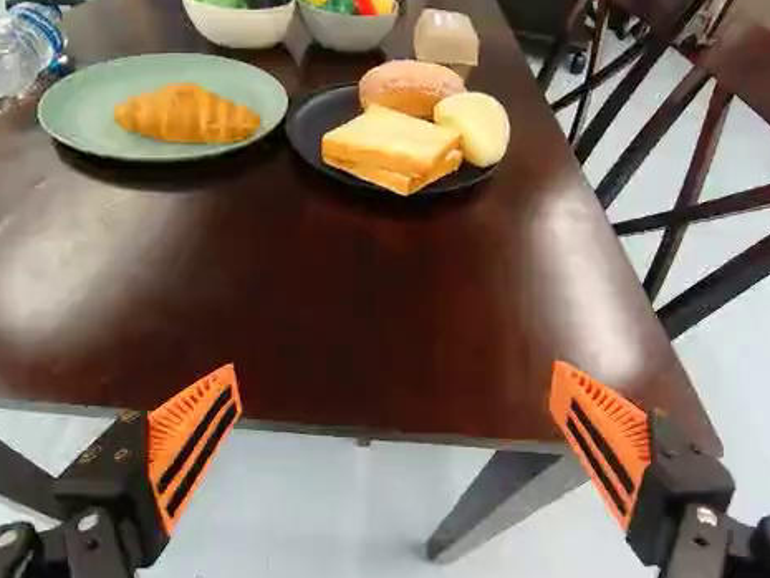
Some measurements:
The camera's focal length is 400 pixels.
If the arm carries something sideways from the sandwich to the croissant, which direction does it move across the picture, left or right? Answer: Left
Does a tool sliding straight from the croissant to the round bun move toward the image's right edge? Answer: Yes
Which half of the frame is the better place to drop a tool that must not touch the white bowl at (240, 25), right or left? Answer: Right
